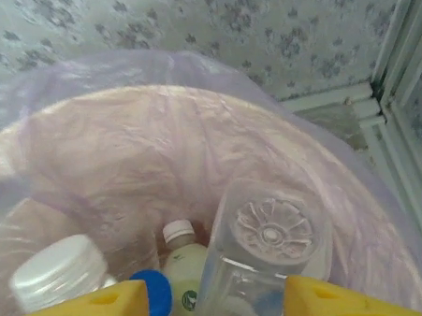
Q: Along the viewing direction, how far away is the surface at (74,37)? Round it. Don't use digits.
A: thirty-eight centimetres
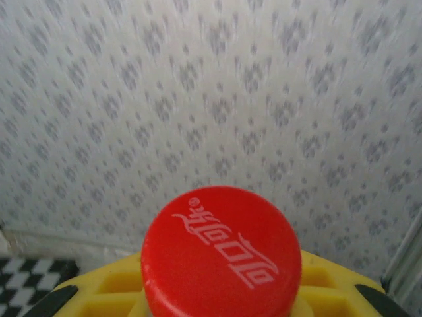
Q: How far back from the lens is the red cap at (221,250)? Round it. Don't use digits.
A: six centimetres
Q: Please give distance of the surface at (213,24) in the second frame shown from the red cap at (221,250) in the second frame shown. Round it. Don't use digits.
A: forty-two centimetres
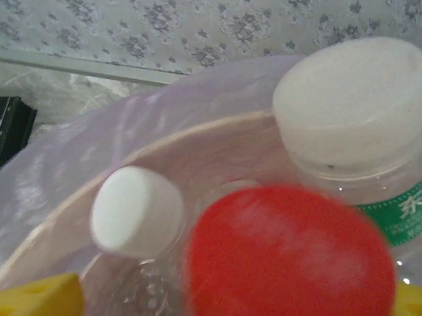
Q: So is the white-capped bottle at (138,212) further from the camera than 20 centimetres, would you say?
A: no
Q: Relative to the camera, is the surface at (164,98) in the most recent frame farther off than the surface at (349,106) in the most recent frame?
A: yes
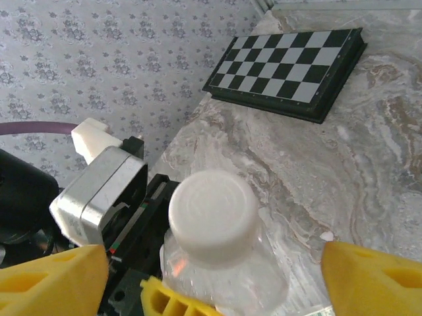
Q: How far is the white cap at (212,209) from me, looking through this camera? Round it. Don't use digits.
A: nine centimetres
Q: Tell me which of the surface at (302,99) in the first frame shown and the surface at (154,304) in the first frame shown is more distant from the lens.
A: the surface at (302,99) in the first frame shown
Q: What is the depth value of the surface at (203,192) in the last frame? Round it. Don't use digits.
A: nine centimetres
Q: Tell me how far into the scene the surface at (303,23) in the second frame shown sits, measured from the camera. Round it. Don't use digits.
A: thirty-eight centimetres
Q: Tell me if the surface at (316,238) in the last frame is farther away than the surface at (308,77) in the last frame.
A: no
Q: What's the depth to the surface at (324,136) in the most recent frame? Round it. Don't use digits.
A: forty-six centimetres
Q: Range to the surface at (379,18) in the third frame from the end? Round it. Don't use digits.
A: thirty-six centimetres
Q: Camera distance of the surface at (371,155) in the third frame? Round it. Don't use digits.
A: eight centimetres
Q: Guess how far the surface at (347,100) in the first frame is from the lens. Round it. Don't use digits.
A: fifty-two centimetres
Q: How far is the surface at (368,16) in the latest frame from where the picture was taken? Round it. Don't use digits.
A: fifty-one centimetres
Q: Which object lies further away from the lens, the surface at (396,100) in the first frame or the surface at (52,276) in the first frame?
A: the surface at (396,100) in the first frame
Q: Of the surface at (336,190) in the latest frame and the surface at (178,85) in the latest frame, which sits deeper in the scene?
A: the surface at (178,85) in the latest frame
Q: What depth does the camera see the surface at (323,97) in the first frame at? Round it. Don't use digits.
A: fifty-three centimetres
